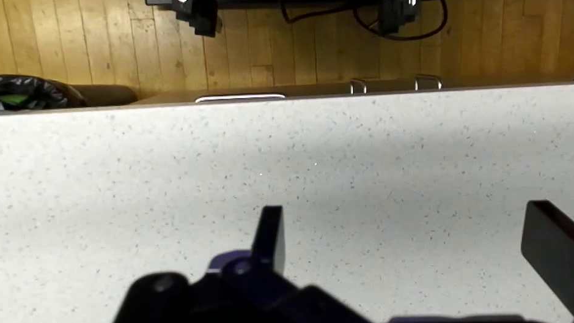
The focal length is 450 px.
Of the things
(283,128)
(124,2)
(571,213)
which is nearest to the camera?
(283,128)

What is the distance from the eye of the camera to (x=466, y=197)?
15.49 inches

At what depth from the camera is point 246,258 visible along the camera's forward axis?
11.7cm

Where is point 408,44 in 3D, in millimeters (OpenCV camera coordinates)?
(331, -320, 1204)

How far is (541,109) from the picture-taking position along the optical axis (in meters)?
0.38

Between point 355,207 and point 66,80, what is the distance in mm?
1056

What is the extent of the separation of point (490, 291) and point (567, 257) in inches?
13.05

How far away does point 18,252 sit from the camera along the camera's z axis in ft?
1.27

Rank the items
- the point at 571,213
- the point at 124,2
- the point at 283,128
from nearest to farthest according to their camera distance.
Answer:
the point at 283,128
the point at 571,213
the point at 124,2

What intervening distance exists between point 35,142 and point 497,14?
1.20m

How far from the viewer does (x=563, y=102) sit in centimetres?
37.6

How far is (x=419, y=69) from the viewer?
1.22 m

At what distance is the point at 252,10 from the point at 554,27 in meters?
0.84

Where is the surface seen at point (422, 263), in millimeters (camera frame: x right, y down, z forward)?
(127, 95, 407)

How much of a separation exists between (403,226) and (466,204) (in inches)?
2.39

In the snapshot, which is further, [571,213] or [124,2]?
[124,2]

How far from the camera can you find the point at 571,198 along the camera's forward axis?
39.7 cm

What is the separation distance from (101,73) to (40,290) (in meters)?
0.91

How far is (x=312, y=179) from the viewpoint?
385 mm

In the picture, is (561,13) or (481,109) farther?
(561,13)

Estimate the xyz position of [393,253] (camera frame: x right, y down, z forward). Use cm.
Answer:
(9.9, 8.5, 40.4)

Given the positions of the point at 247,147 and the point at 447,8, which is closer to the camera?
the point at 247,147
